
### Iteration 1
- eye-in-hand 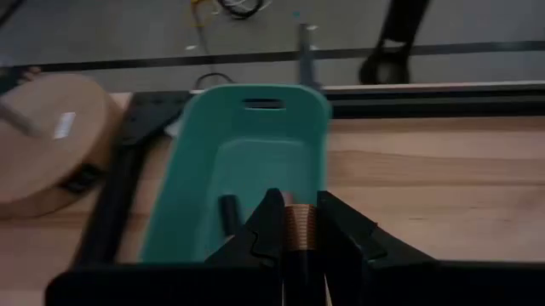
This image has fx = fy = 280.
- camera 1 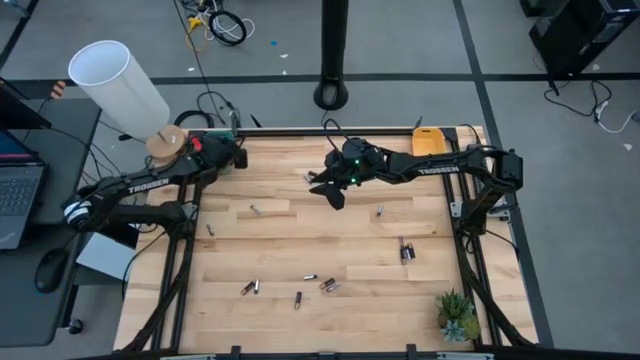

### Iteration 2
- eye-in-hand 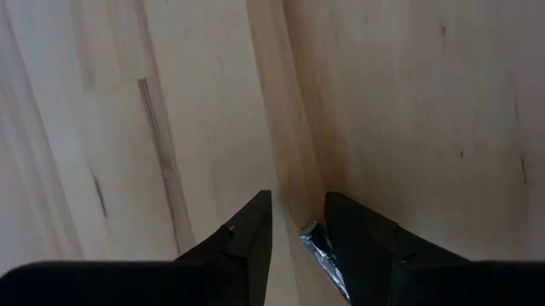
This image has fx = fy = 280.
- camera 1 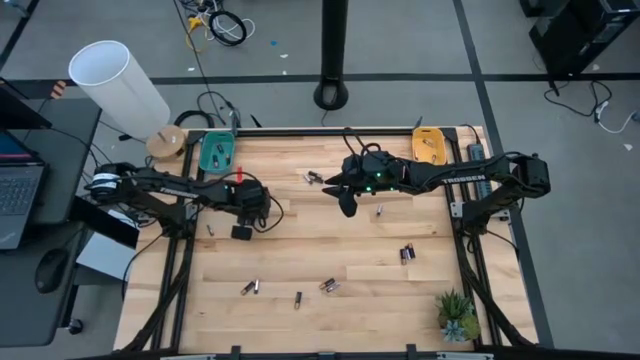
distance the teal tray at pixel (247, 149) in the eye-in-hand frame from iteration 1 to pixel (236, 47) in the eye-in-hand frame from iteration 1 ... 59 in
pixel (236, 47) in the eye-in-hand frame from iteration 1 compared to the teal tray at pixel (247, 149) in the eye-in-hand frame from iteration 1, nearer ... the teal tray at pixel (247, 149) in the eye-in-hand frame from iteration 1
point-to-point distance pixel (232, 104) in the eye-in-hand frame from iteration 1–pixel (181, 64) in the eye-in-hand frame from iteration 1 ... 59 in
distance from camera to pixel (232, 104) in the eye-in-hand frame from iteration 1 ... 9 in
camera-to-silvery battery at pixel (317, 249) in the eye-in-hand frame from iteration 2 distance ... 4 in
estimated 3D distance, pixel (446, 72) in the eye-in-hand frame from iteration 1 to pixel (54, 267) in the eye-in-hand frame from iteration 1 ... 64 in
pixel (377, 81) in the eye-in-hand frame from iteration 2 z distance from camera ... 4 in
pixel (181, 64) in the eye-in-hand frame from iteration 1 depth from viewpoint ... 61 in
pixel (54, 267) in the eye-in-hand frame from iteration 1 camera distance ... 8 in
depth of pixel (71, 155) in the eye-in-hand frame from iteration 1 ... 9 in
